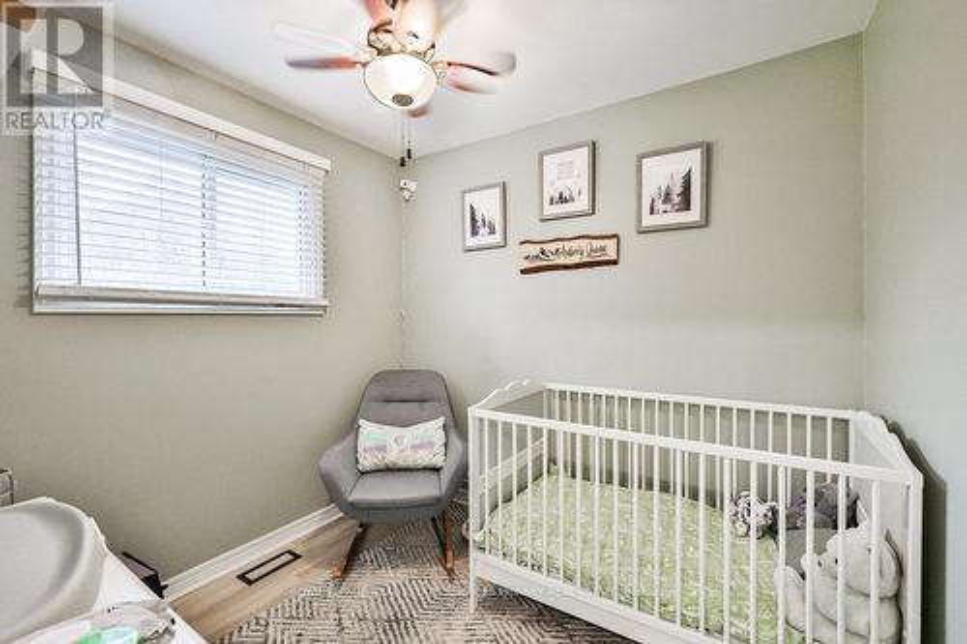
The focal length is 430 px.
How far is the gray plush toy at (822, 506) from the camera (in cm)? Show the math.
Edges: (785, 509), (857, 508)
Actual span ≈ 27.8 cm
Span in pixels = √((857 − 785)² + (509 − 508)²) = 72 px
Depth = focal length × actual span / span in pixels = 430 × 27.8 / 72 = 166.0 cm
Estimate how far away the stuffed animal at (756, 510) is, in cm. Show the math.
Edges: (729, 512), (778, 512)
Actual span ≈ 20.4 cm
Span in pixels = 778 − 729 = 49 px
Depth = focal length × actual span / span in pixels = 430 × 20.4 / 49 = 179.0 cm
